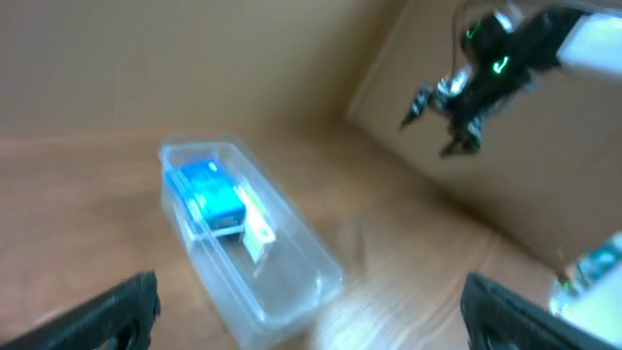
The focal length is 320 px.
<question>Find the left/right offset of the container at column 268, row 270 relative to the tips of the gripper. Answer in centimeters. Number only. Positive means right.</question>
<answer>-6.6</answer>
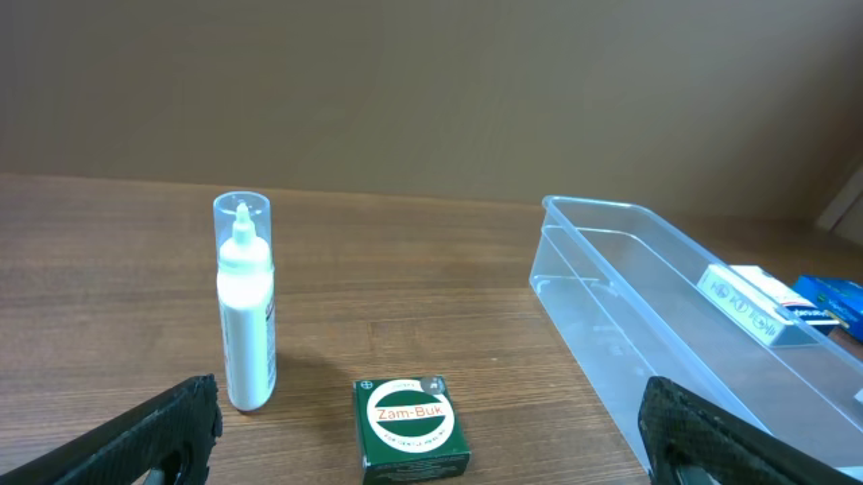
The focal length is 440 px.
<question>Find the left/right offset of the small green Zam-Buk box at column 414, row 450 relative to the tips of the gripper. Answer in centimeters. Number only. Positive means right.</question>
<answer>-1.0</answer>
